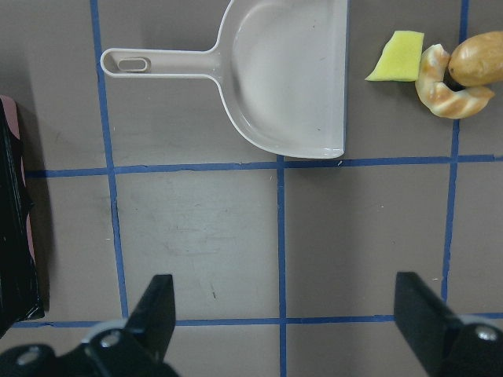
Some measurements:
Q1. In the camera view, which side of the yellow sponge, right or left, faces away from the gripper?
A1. right

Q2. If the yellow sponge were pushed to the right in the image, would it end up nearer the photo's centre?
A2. no

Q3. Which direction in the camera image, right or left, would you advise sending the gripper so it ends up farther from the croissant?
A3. left

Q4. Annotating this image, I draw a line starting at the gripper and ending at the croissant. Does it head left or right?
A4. right

